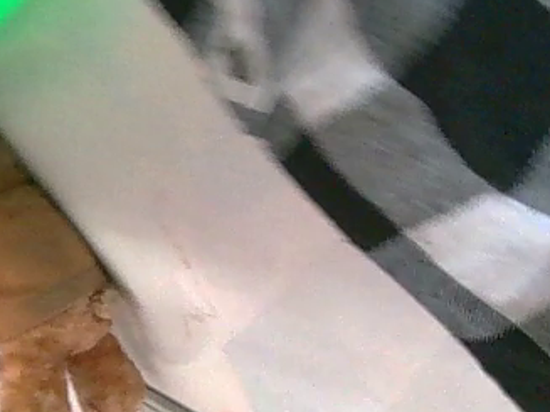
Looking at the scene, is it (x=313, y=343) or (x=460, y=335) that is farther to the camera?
(x=313, y=343)

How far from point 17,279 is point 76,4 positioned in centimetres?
23.2

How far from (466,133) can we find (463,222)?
0.102 ft

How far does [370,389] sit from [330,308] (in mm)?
52

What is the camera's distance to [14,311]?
462mm

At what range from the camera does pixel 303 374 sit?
379 mm

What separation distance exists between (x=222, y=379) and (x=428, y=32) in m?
0.381

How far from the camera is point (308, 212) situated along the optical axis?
0.937 ft

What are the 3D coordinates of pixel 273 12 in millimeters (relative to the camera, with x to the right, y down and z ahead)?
(-1, -47, 166)

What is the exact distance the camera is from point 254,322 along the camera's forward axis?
1.262 feet

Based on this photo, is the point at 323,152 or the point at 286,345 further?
the point at 286,345

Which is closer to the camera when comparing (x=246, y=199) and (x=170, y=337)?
(x=246, y=199)

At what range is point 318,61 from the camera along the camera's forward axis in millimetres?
167

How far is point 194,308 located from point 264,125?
26.0 cm

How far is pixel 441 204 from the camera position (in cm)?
17.4

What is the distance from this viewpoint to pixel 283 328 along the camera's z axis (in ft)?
1.192

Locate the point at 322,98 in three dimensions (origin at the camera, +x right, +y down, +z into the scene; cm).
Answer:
(1.2, -2.7, 17.4)

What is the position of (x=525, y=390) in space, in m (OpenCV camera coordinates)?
(0.077, 0.057, 0.208)

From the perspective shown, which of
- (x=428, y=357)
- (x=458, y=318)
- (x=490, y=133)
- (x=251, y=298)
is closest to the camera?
(x=490, y=133)

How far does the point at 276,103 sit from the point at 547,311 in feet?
0.305

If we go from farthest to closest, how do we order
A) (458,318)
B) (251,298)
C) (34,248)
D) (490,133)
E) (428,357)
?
(34,248) > (251,298) > (428,357) > (458,318) > (490,133)

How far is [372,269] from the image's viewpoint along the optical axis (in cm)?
27.8

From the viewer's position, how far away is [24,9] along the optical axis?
13.99 inches
